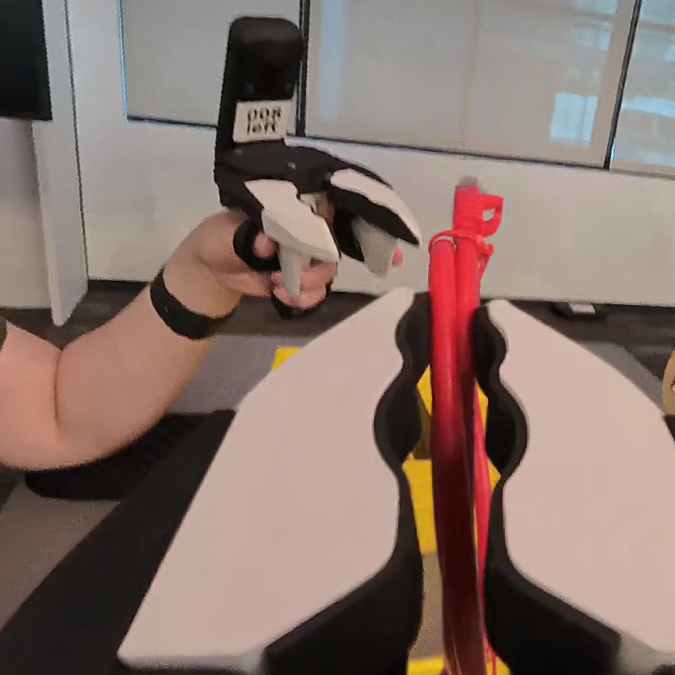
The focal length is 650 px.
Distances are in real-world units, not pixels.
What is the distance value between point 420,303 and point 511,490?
0.050m

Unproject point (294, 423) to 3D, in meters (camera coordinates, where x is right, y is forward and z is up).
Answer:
(-0.005, 0.096, -0.012)

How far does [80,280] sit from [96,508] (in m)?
2.611

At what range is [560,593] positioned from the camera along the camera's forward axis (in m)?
0.066

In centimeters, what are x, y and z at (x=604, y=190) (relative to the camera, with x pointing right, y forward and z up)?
(138.9, 318.0, 75.9)

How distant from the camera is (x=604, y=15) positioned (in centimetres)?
293.6

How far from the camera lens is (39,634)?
2.86 inches

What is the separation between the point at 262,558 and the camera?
0.252 feet

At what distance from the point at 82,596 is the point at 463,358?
0.074 metres

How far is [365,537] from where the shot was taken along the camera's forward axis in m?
0.077

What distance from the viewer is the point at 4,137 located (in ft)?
8.788

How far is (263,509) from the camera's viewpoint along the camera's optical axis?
83 mm

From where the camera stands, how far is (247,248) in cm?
41.8

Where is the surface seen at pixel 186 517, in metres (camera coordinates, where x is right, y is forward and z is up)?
(-0.017, 0.083, -0.022)

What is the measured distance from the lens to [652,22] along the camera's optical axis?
9.675 ft
